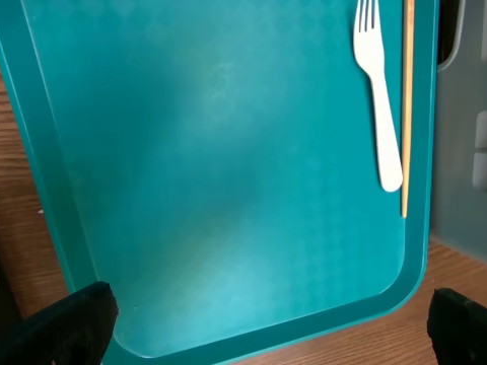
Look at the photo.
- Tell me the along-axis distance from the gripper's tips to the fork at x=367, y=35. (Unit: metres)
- 0.207 m forward.
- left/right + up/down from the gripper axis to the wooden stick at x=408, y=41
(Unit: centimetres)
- The sideways and vertical offset from the gripper's axis to the wooden stick at x=408, y=41 is 11.0 cm to the right and 5.9 cm up.
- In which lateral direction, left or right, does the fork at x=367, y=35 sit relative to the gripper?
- Right, I think.
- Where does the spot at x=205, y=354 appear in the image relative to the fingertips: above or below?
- In the image, the spot at x=205, y=354 is below the fingertips.
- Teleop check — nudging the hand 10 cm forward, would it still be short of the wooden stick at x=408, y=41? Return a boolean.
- true
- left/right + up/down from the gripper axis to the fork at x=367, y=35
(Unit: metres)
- Aligning the claw with the fork at x=367, y=35 in the gripper's own frame takes 0.073 m to the right and 0.063 m up.
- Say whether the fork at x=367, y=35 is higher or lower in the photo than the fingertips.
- In the photo, the fork at x=367, y=35 appears higher than the fingertips.
